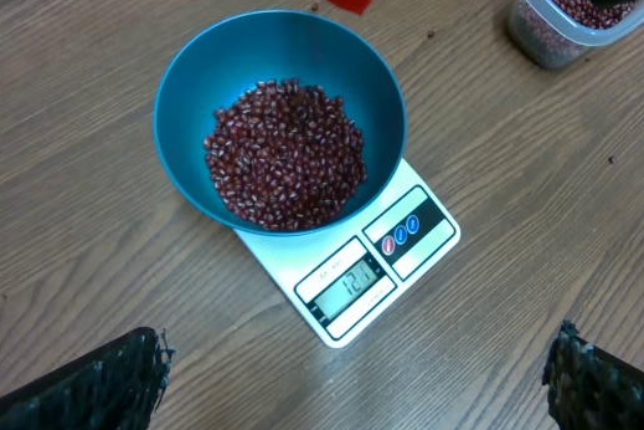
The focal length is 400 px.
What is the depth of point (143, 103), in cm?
36.5
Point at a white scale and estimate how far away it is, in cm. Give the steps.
Location: (343, 270)
Endpoints: (284, 293), (423, 183)
Size in pixels = sqrt((423 - 284)^2 + (293 - 183)^2) = 177 px
Real size: about 15.1 cm
Distance = focal length * real size / size in pixels = 400 * 15.1 / 177 = 34.1 cm
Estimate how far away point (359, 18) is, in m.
0.424
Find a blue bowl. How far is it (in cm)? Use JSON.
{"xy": [266, 45], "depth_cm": 31.4}
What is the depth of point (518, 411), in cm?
33.5
